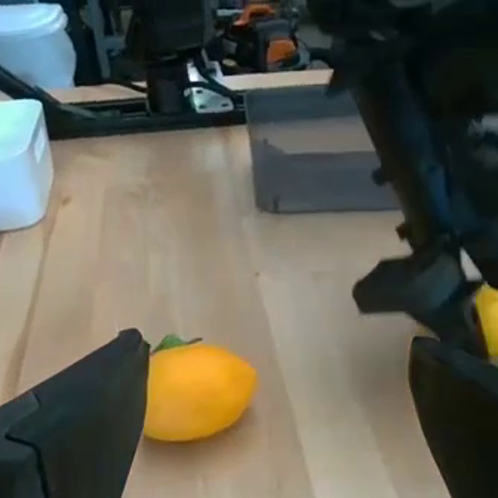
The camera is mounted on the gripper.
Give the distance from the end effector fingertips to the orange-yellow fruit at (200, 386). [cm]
Approximately 18.0 cm.
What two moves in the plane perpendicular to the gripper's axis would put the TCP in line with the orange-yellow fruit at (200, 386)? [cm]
Left: 3.5 cm and down: 10.5 cm.
